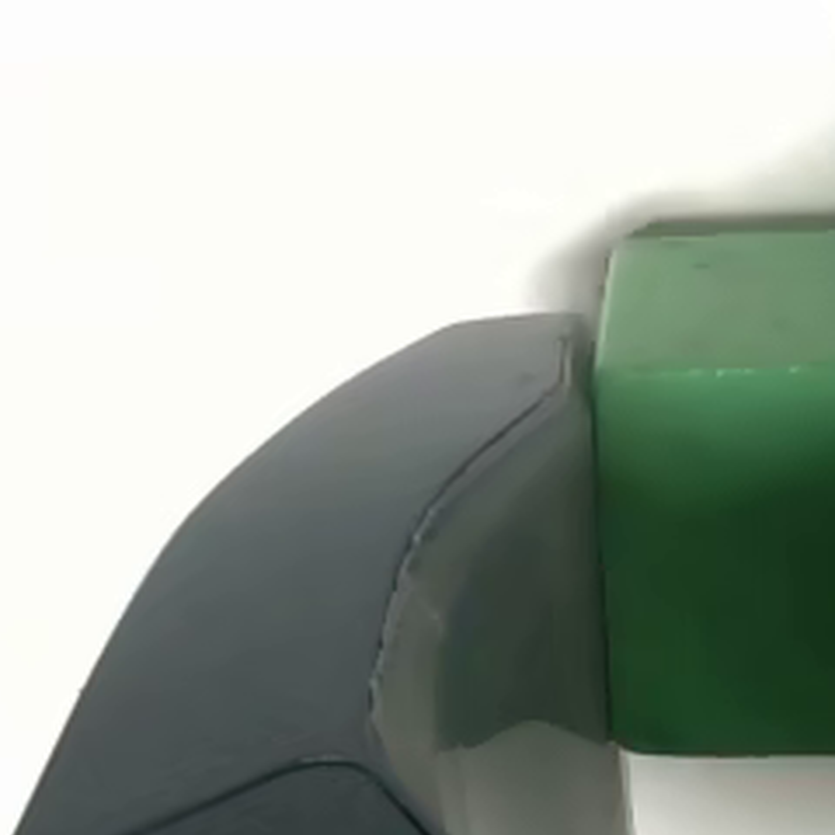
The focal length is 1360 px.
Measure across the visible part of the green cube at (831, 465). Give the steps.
True size ≈ 5.3 cm
Edge pixels: (831, 231), (831, 753)
Size in the image = 753 − 231 = 522 px
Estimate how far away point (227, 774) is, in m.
0.075
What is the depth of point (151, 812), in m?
0.073
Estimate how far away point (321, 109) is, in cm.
15.9
